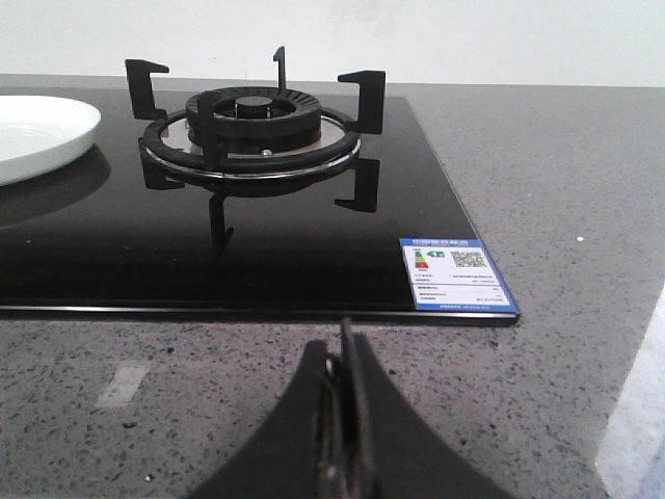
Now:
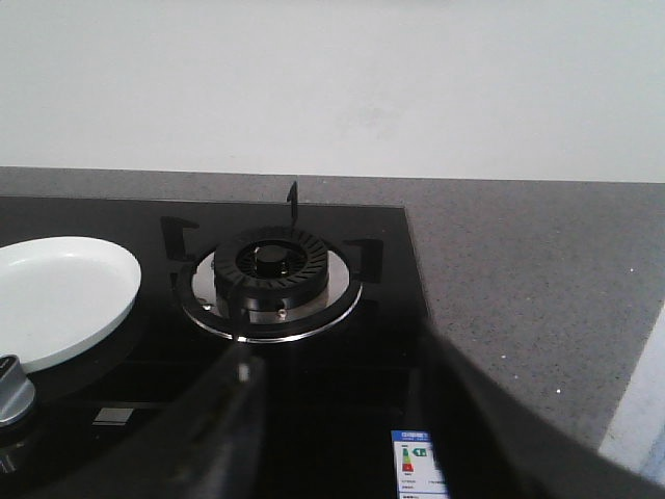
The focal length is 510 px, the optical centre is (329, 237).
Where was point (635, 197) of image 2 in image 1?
[656, 96]
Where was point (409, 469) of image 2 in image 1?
[424, 266]
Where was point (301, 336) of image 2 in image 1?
[289, 173]
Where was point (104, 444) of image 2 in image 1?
[37, 248]
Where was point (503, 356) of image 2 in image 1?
[528, 194]
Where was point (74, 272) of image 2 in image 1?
[25, 127]
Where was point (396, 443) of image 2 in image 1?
[406, 247]
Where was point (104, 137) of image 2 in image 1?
[74, 36]
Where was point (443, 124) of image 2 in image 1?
[446, 17]
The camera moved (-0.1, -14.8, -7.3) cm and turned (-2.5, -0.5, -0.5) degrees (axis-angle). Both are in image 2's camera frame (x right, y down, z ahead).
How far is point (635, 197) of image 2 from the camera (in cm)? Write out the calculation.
Match in image 1: (656, 96)
Lens distortion: small
Without the rotation = (656, 96) rotated by (2.5, 0.5, 0.5) degrees = (668, 74)
Disparity in y = 74 - 197 = -123 px
Pixels from centre = 74 - 237 = -163 px
Depth = (focal length · move down - pixels from centre · move ahead) / disparity = (510 · (-14.8) - (-163) · (-7.3)) / (-123) = (-7548 - 1189.9) / (-123) = -8737.9 / (-123) = 71.0 cm
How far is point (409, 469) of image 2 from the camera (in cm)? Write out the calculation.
Match in image 1: (424, 266)
Lens distortion: small
Without the rotation = (424, 266) rotated by (2.5, 0.5, 0.5) degrees = (428, 245)
Disparity in y = 245 - 469 = -224 px
Pixels from centre = 245 - 237 = 8 px
Depth = (focal length · move down - pixels from centre · move ahead) / disparity = (510 · (-14.8) - 8 · (-7.3)) / (-224) = (-7548 - (-58.4)) / (-224) = -7489.6 / (-224) = 33.4 cm
